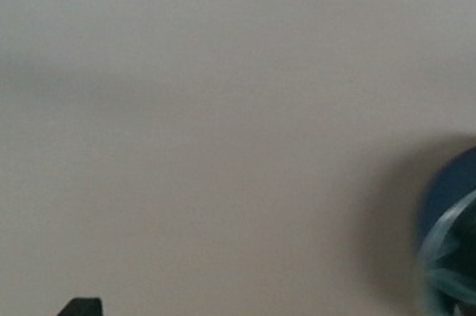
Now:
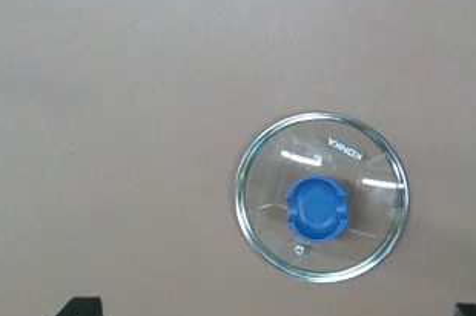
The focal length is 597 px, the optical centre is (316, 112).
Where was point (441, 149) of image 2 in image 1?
[127, 8]
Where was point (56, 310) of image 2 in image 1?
on the gripper
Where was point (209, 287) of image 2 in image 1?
out of view
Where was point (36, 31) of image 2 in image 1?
out of view
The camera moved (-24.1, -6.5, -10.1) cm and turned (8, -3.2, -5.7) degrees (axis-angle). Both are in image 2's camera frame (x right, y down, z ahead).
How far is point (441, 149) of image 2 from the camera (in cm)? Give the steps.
Match in image 1: (127, 8)
Lens distortion: small
Without the rotation = (127, 8) rotated by (-8, 3.2, 5.7) degrees = (173, 77)
Shift in x = 173 - 441 = -268 px
Pixels from centre = 173 - 316 = -143 px
Depth = (focal length · move right - pixels from centre · move ahead) / shift = (597 · (-24.1) - (-143) · (-10.1)) / (-268) = (-14387.7 - 1444.3) / (-268) = -15832 / (-268) = 59.1 cm
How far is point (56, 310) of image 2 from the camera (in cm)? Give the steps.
Match in image 1: it moves with the camera, so can't triangulate
Depth ≈ 63.6 cm
